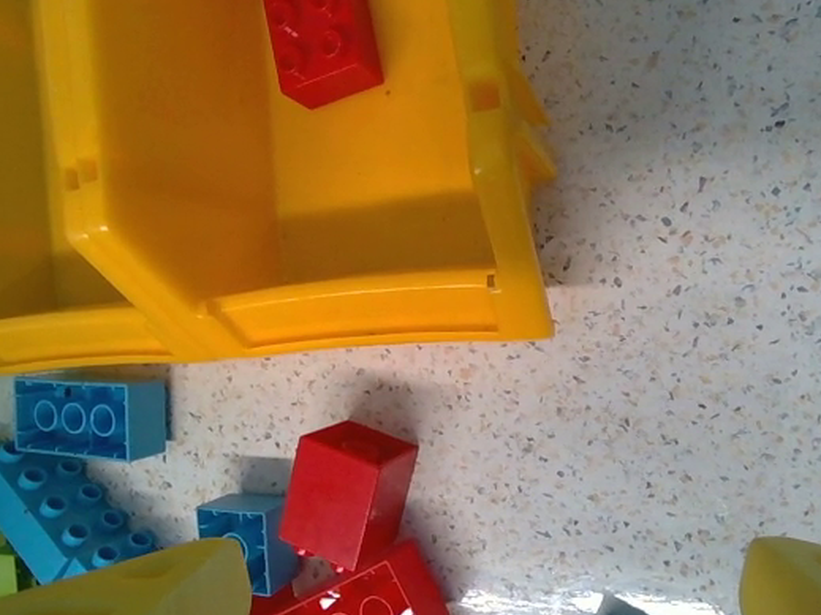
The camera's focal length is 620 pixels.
Q1. The red lego is the target. How far do I shift sideways and vertically to align? A rough figure will do.
A1. 6 cm left, then 8 cm up

